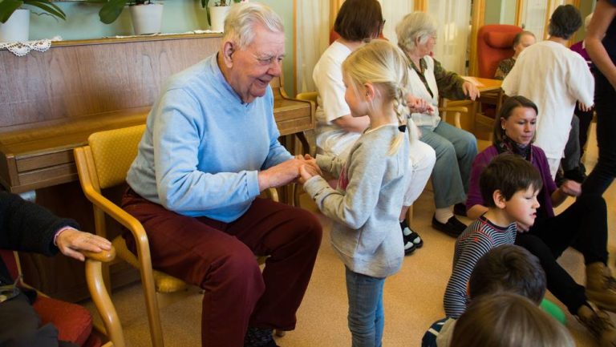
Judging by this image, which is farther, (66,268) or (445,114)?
(445,114)

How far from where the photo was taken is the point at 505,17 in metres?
5.05

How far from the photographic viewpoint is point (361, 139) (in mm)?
1362

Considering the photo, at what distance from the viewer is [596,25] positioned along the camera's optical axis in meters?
2.02

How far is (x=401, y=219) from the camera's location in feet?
8.44

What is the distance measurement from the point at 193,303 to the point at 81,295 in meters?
0.50

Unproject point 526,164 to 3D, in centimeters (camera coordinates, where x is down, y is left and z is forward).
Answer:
(-3, -76, 173)

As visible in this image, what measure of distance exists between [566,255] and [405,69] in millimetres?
1693

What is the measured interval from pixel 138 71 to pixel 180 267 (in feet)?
3.65

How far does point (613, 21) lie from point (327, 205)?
1565 millimetres

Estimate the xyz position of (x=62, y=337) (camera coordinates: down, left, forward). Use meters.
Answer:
(0.40, 0.60, 1.22)

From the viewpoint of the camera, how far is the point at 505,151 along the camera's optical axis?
86.4 inches

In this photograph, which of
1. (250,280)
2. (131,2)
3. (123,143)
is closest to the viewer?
(250,280)

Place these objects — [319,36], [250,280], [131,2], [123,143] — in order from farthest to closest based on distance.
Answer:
[319,36], [131,2], [123,143], [250,280]

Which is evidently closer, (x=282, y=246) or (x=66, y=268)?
(x=282, y=246)

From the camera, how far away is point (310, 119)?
8.23 ft

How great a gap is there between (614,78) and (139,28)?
6.82 ft

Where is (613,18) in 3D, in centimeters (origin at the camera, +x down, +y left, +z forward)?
(-62, -122, 200)

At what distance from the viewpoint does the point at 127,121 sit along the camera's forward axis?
216cm

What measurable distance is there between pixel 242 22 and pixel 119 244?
88 cm

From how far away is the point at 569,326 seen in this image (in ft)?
6.44

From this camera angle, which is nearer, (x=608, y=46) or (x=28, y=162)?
(x=28, y=162)

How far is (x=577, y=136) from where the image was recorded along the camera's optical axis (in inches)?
134
